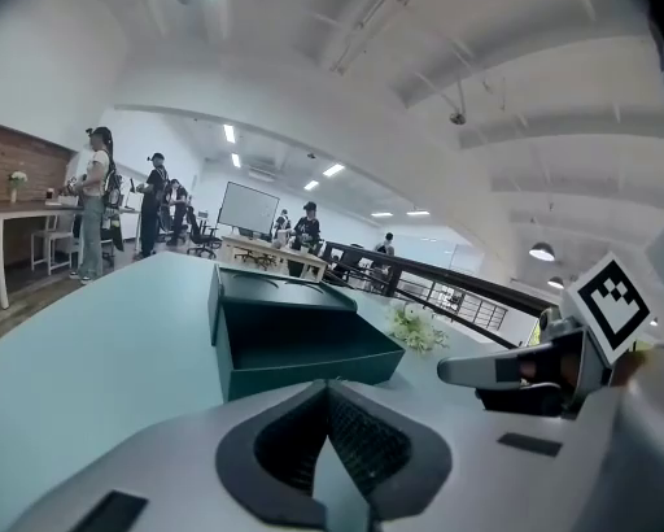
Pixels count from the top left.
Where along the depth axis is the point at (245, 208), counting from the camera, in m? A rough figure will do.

Roughly 3.8 m.

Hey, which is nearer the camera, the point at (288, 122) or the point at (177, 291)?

The nearer one is the point at (177, 291).

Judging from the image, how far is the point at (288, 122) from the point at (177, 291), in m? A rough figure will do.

2.6 m

